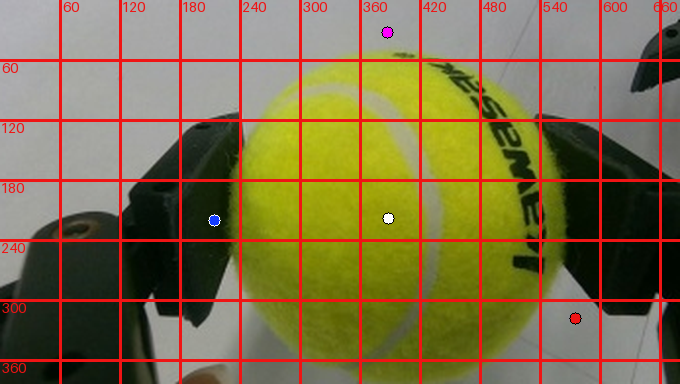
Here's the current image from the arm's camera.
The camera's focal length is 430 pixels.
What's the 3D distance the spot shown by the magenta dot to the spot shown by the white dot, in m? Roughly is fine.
0.15 meters.

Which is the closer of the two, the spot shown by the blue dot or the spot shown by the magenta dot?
The spot shown by the blue dot.

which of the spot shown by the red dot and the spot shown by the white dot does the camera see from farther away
The spot shown by the red dot.

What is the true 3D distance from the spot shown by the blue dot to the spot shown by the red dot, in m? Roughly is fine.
0.15 meters.

